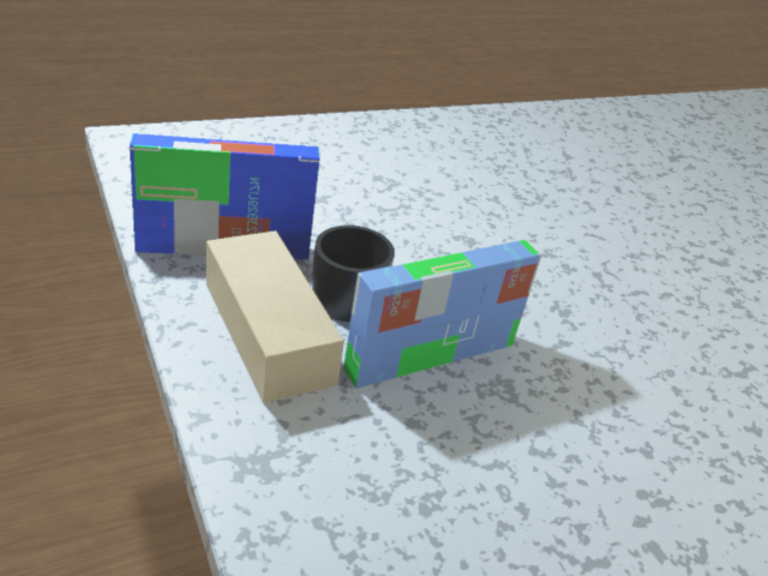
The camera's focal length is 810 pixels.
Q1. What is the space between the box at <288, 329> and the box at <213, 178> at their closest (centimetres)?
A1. 2.4 cm

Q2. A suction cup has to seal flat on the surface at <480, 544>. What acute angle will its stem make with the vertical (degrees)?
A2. 0 degrees

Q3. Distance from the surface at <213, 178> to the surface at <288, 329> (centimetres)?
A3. 17.7 cm

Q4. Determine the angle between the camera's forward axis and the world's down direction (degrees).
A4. 53 degrees

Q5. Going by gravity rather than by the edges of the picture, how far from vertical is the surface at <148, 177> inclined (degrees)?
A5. 0 degrees

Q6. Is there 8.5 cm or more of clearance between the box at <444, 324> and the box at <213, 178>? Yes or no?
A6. yes

